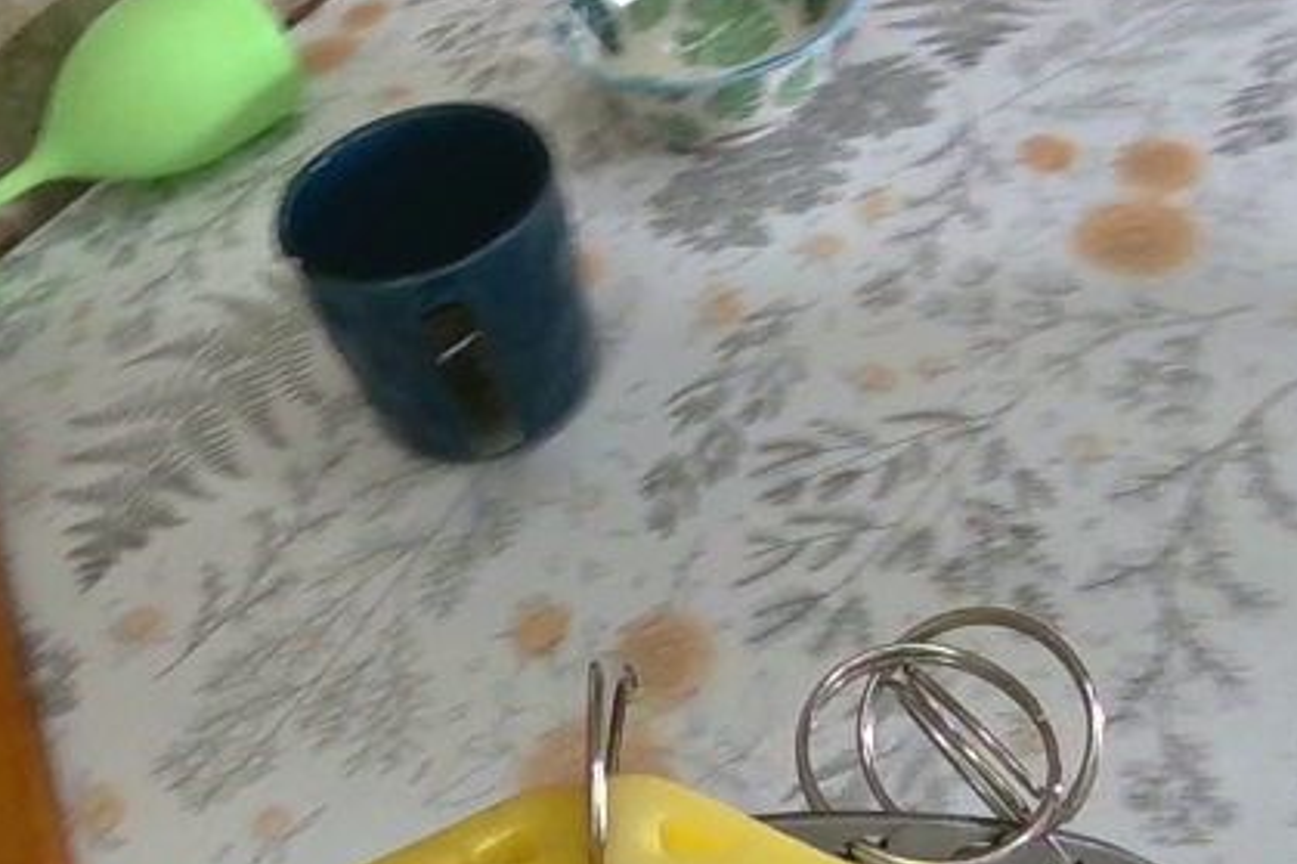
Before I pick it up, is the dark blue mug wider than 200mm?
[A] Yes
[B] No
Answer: B
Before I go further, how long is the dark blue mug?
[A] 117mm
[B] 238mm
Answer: A
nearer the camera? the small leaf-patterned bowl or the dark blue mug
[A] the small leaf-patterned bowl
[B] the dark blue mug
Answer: B
